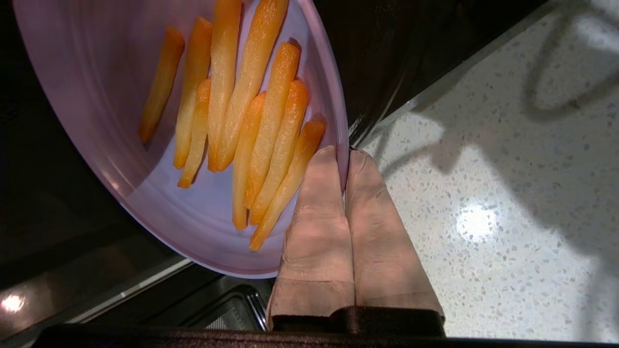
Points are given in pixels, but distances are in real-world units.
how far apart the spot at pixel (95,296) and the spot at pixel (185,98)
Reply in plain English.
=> Straight line: 0.169 m.
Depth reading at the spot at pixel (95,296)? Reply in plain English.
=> 0.227 m or so.
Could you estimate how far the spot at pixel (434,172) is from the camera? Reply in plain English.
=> Looks like 0.204 m.
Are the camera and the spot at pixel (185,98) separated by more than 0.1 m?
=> Yes
